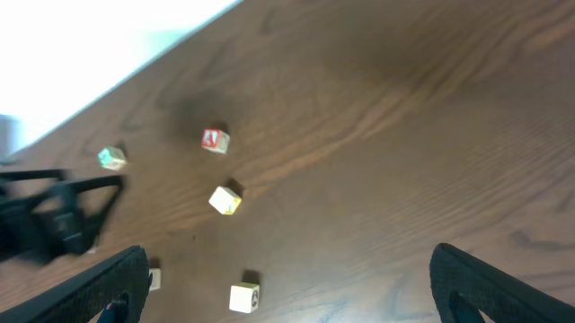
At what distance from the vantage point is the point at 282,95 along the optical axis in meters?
0.47

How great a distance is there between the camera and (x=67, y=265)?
0.54 meters

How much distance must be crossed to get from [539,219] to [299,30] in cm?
41.6

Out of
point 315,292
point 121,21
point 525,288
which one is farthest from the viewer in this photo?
point 121,21

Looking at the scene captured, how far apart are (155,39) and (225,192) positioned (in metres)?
0.36

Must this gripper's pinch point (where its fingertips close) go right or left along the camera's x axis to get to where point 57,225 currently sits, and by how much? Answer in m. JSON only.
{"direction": "left", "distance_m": 0.193}

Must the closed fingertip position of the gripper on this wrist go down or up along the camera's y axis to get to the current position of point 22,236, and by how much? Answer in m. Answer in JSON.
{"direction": "down", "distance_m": 0.027}

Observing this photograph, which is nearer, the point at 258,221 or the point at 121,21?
the point at 258,221

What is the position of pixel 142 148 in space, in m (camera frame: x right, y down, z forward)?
(-0.266, -0.022, 0.543)

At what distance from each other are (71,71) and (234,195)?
0.43 meters

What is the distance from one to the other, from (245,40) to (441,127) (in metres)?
0.35

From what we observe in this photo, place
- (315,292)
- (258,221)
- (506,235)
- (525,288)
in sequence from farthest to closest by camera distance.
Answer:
(258,221) > (315,292) > (506,235) > (525,288)

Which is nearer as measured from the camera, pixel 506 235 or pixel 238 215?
pixel 506 235

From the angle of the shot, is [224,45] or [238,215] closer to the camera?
[238,215]

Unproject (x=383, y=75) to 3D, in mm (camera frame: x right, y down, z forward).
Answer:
(141, -121, 418)

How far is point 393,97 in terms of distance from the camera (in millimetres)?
406

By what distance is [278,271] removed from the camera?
1.340 ft

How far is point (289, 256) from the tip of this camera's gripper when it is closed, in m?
0.33

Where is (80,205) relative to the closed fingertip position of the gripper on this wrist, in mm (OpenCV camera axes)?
(-178, 4, 157)

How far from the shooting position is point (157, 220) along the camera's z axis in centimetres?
49.7

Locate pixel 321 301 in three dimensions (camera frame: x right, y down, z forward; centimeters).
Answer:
(4.8, 18.6, 38.0)

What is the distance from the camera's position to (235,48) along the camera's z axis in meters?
0.52

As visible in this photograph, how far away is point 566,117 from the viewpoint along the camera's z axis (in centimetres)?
33.3

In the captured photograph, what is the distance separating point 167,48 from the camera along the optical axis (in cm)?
59.8

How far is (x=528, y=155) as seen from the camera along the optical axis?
13.29 inches

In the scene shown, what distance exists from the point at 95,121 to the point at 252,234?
0.43m

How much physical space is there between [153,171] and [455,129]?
48.2cm
